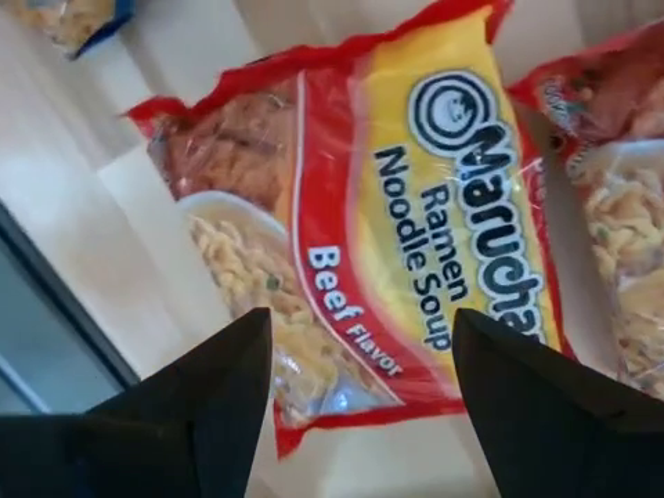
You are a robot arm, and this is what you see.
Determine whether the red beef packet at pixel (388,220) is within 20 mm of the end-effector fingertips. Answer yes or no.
No.
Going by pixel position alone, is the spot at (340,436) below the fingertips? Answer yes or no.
Yes.
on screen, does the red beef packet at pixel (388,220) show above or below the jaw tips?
Above.
